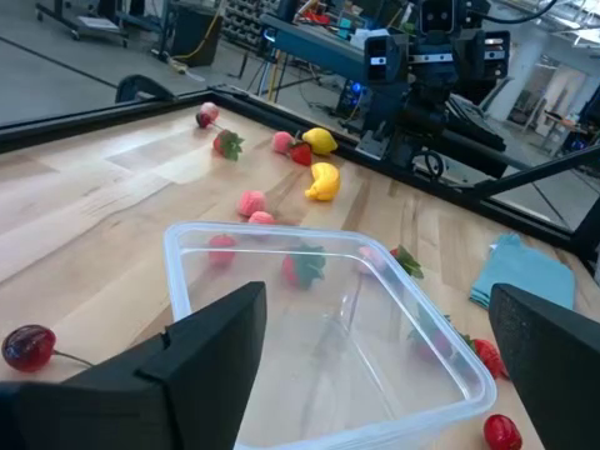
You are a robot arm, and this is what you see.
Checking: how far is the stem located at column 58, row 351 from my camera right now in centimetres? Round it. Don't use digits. Twenty-four centimetres
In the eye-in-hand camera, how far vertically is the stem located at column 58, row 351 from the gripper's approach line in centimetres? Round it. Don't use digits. Ten centimetres down
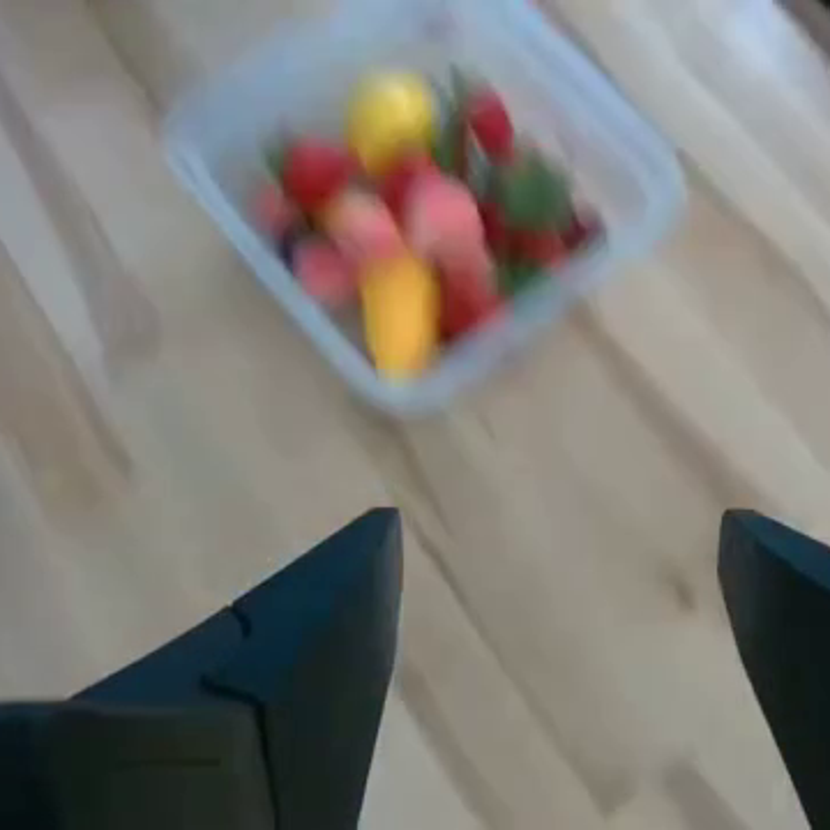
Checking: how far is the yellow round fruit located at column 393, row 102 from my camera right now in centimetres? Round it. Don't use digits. Thirty-five centimetres
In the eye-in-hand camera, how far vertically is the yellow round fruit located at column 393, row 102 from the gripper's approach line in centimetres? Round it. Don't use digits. Seven centimetres up
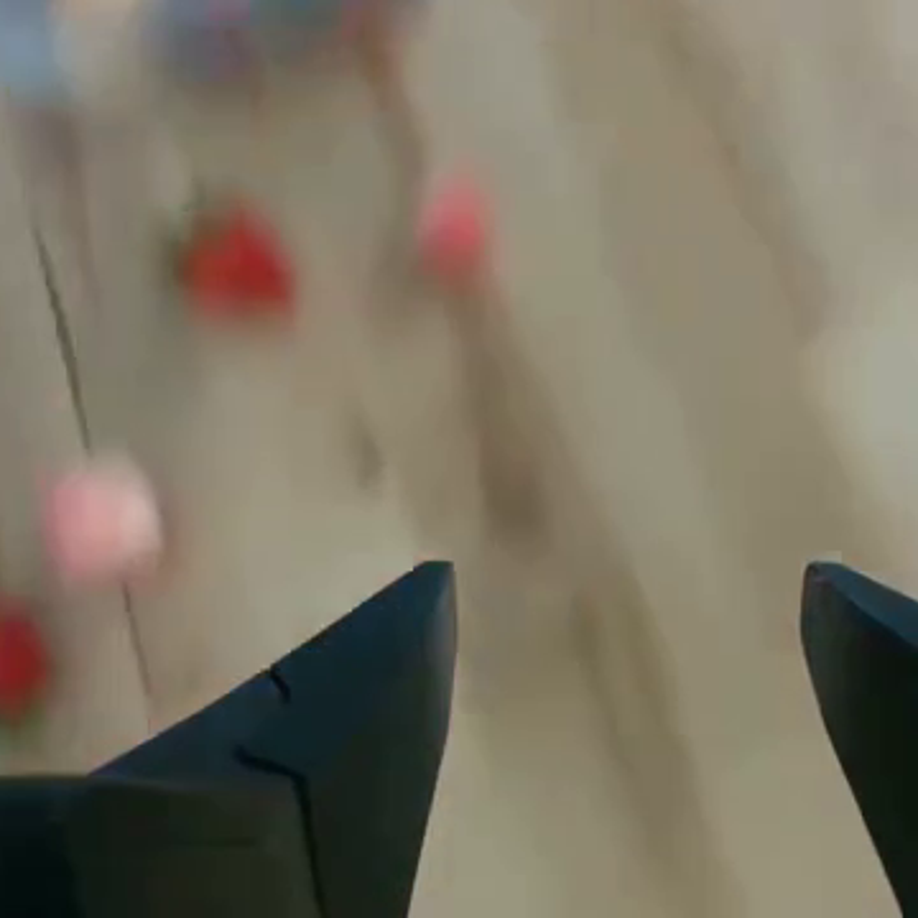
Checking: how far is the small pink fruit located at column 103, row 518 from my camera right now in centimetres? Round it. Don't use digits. Twenty-six centimetres
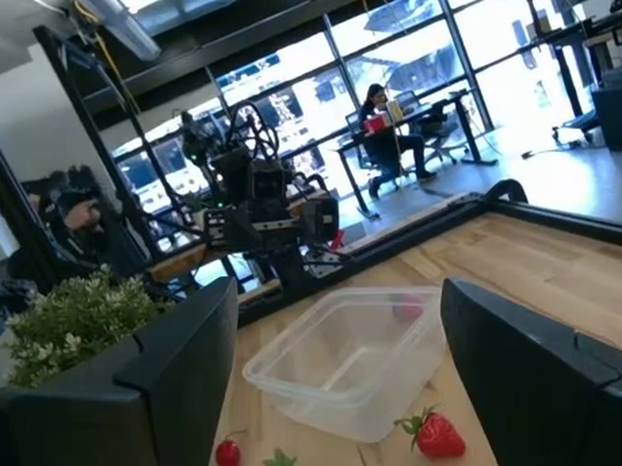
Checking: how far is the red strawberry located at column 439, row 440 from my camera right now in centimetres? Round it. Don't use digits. Thirty-three centimetres
